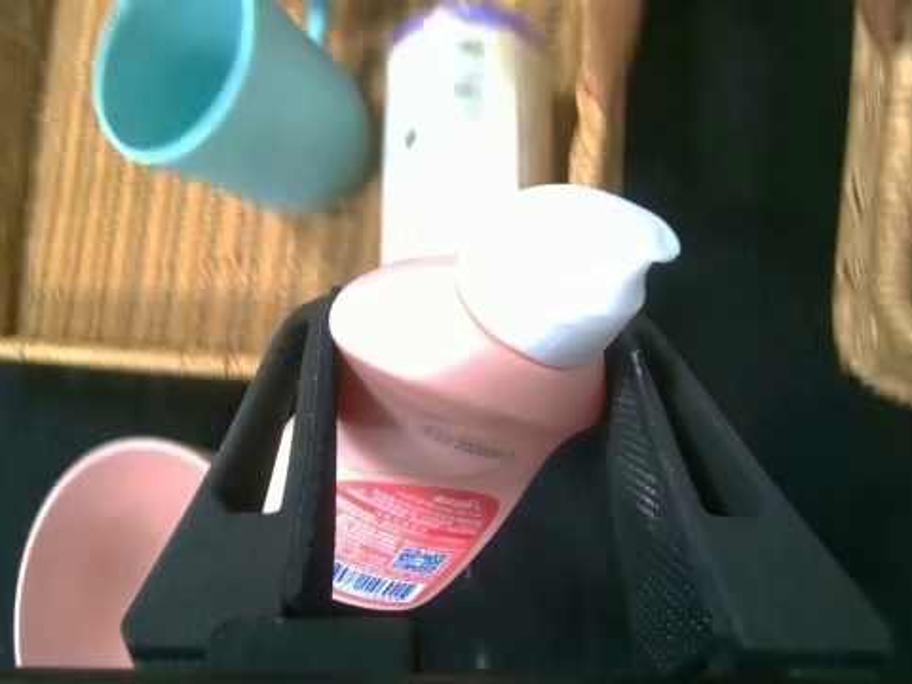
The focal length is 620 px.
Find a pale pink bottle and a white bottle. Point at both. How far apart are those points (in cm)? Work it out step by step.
Pale pink bottle: at (443, 418), depth ≈ 9.7 cm
White bottle: at (462, 114), depth ≈ 21.0 cm
Difference in the image plane ≈ 9.1 cm
Depth difference = 21.0 − 9.7 = 11.3 cm
Straight-line distance = √(difference in the image plane² + depth difference²) = √(9.1² + 11.3²) = 14.5 cm
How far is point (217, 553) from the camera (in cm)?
7.2
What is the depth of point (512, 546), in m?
0.255
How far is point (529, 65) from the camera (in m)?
0.210
